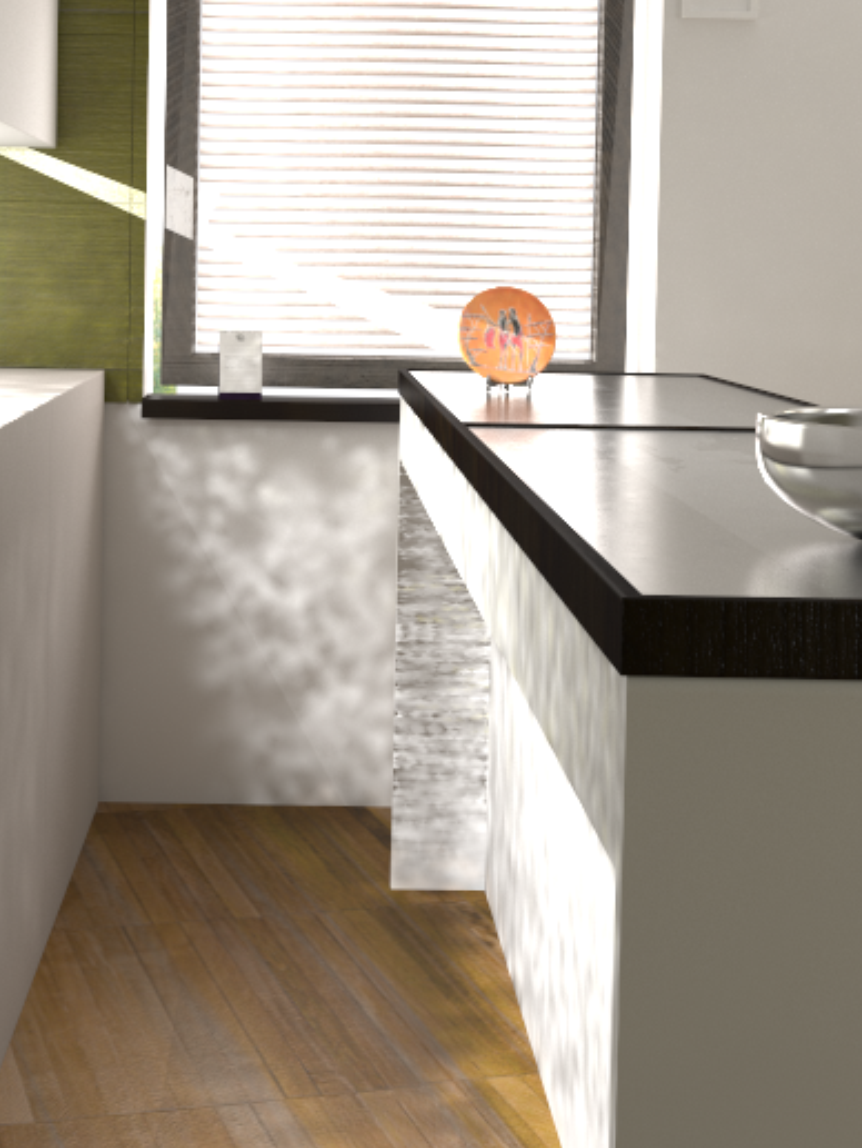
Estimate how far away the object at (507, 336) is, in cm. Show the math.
Endpoints: (507, 286), (507, 386)
Real span ≈ 18.2 cm
Span in the image = 386 - 286 = 100 px
Focal length ≈ 1970 px
Depth = focal length · real span / span in the image = 1970 · 18.2 / 100 = 358.5 cm
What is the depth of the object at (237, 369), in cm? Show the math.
Endpoints: (240, 330), (240, 398)
Real span ≈ 17.0 cm
Span in the image = 398 - 330 = 68 px
Depth = focal length · real span / span in the image = 1970 · 17.0 / 68 = 492.5 cm
